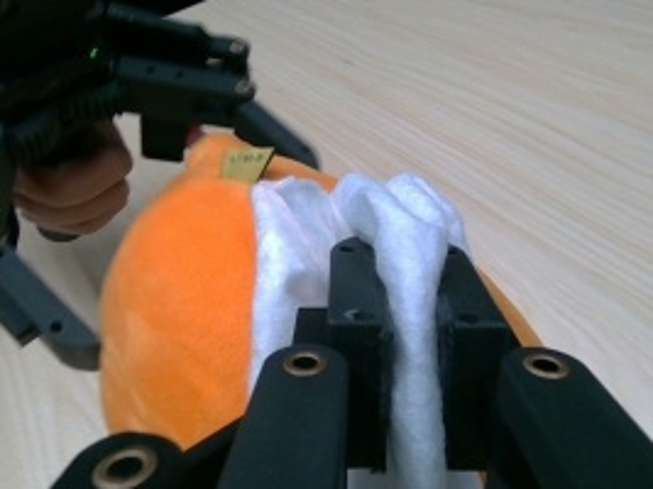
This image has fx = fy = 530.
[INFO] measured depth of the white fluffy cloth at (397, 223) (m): 0.091
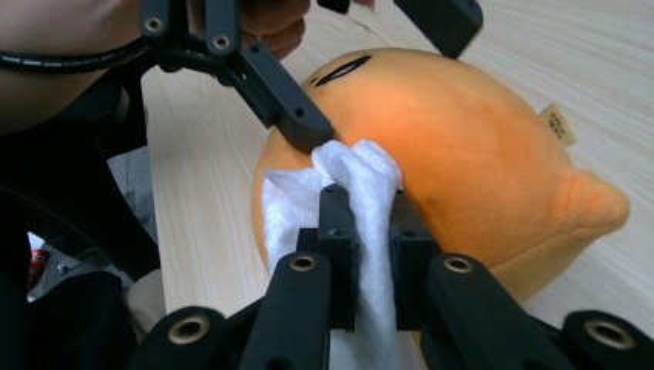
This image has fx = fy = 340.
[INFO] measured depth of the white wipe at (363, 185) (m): 0.084
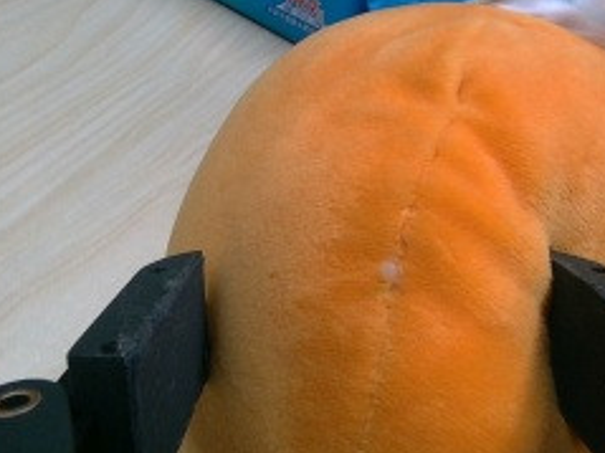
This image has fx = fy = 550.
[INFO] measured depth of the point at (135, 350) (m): 0.065
